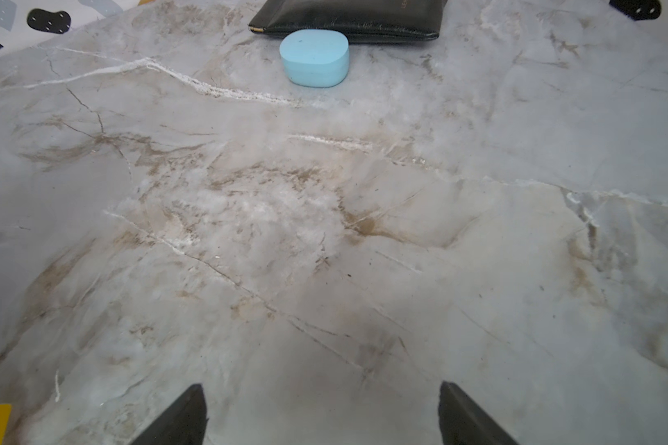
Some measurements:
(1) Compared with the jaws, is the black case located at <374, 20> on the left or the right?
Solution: To grasp the black case located at <374, 20>, the jaws have to slide right.
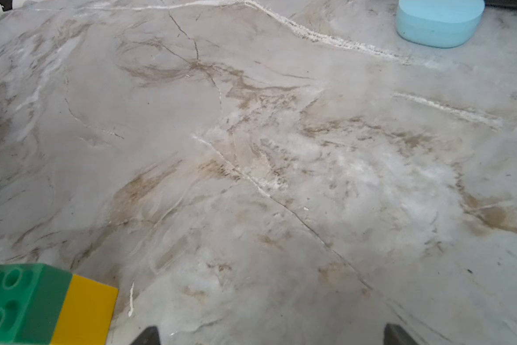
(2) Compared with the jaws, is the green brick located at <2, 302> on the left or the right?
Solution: To grasp the green brick located at <2, 302>, the jaws have to slide left.
